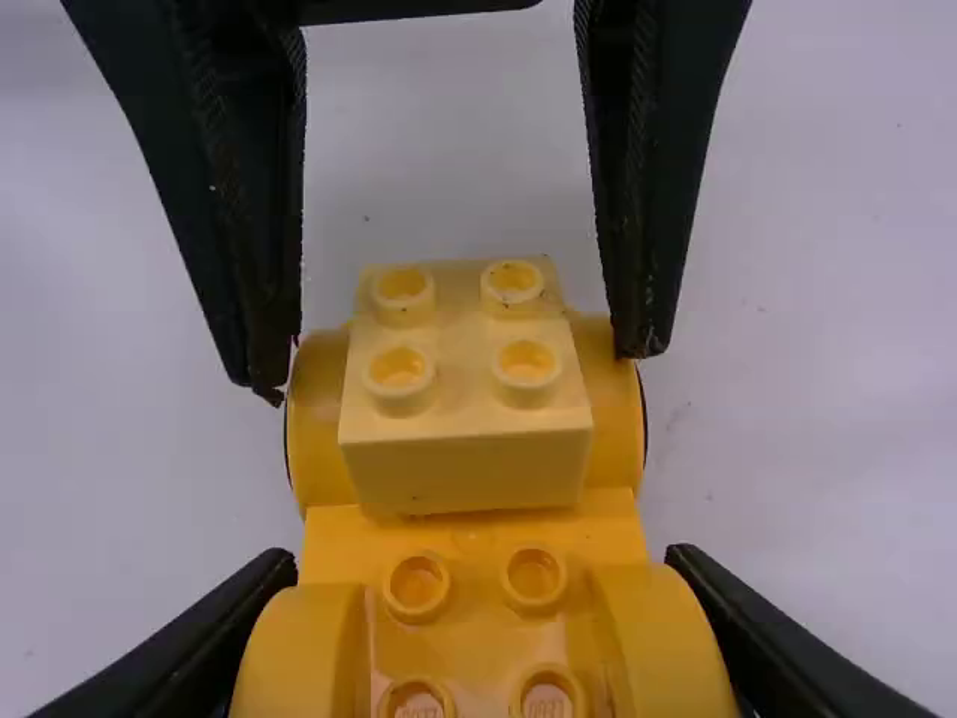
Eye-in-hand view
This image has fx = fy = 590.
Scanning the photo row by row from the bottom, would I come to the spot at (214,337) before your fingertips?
No.
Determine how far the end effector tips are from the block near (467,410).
3.4 cm.
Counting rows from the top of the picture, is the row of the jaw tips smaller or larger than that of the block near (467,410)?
Larger.
